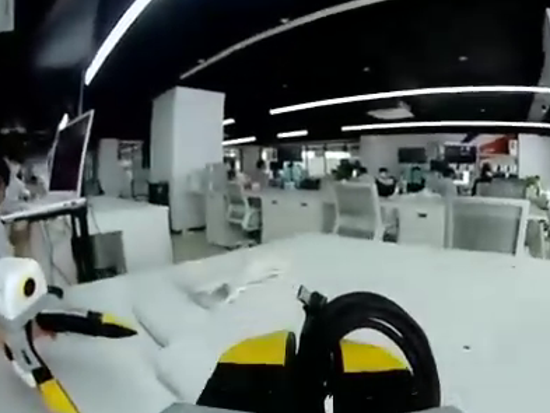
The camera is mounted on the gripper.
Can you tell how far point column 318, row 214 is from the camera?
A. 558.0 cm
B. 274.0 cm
B
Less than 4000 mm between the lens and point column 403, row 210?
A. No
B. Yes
B
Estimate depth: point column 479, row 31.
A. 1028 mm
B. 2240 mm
B
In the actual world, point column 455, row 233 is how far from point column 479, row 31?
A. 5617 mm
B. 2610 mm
B
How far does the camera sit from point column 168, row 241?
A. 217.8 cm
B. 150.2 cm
A
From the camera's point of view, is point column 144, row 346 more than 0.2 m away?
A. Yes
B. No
A
